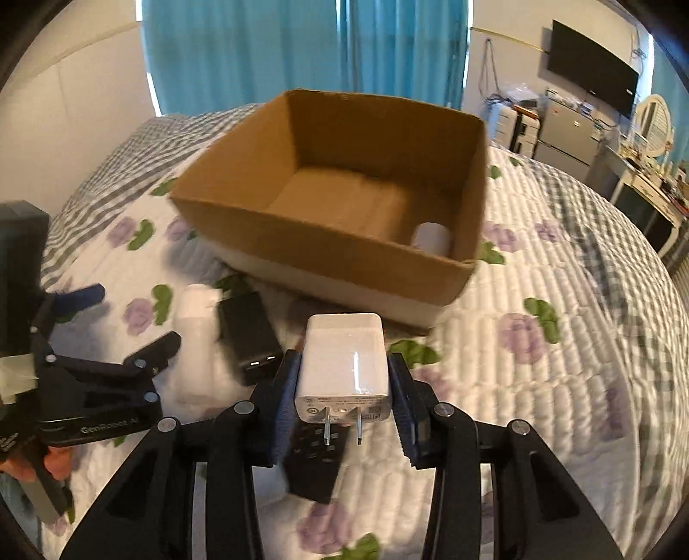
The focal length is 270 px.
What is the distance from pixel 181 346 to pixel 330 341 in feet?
0.385

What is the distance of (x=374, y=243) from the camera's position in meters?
0.124

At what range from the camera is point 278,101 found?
0.228 m

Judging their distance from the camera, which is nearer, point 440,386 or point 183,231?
point 440,386

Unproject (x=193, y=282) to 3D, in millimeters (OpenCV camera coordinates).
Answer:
(-154, -7, 241)

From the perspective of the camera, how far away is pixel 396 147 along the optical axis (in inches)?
10.06

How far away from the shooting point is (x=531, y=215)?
0.254 metres

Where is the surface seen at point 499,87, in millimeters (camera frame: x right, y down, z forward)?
(1062, -1376, 1179)

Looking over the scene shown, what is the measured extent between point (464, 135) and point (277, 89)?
4.623ft

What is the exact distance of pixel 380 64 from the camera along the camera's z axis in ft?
4.856

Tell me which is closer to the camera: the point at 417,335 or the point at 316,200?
the point at 417,335

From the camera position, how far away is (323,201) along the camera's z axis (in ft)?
0.937

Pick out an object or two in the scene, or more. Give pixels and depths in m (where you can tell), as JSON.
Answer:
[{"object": "black remote", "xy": [316, 461], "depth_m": 0.149}, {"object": "white roll", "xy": [432, 238], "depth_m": 0.215}, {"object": "white plug charger", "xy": [344, 366], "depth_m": 0.107}, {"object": "TV", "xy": [592, 66]}, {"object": "black adapter", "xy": [249, 336], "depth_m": 0.183}, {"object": "open cardboard box", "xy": [327, 241], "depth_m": 0.136}]

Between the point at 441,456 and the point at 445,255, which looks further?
the point at 445,255

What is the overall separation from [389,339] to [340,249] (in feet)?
0.336

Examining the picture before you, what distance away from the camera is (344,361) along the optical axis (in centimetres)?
11.0

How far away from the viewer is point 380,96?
21.1 centimetres

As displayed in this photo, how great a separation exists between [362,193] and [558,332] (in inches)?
9.59
